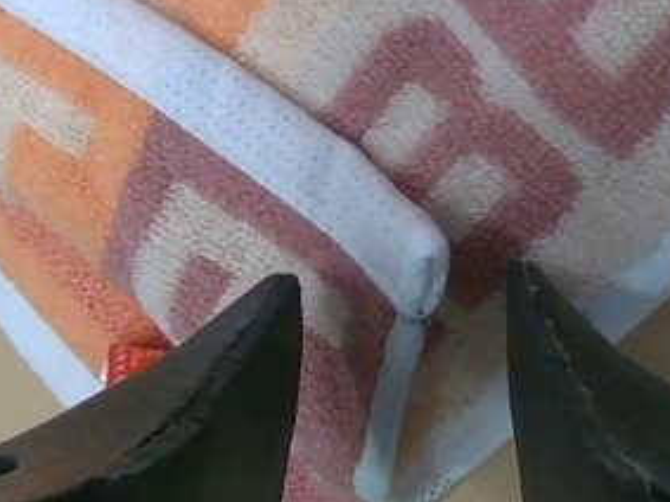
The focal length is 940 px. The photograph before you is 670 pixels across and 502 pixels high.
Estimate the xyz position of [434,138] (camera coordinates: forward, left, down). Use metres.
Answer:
(0.134, -0.015, -0.017)

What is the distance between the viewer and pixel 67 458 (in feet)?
0.252

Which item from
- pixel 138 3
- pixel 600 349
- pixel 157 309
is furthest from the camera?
pixel 157 309

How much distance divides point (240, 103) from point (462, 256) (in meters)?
0.044

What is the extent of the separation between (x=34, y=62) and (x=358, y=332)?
0.080 m

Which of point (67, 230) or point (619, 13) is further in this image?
point (67, 230)

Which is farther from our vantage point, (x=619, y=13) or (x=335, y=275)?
(x=335, y=275)

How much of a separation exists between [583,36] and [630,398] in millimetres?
53

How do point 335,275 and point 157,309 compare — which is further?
point 157,309

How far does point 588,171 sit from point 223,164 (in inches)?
2.45

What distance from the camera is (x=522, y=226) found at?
13.1 cm

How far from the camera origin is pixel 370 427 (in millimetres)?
159

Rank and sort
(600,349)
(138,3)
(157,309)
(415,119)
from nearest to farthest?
(600,349) → (415,119) → (138,3) → (157,309)

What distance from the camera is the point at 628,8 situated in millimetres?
111

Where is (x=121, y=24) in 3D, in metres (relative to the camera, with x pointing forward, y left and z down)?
(0.157, 0.036, -0.039)

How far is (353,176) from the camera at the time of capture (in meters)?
0.140

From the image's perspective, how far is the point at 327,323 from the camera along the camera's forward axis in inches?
6.10

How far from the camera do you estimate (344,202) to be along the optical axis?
0.142 meters

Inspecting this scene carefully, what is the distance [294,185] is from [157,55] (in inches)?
1.32

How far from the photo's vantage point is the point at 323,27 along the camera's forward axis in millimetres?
138

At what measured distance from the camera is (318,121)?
14.3 cm

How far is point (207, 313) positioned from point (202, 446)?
83mm

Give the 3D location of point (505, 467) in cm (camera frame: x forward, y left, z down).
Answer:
(15.2, -2.9, 3.6)
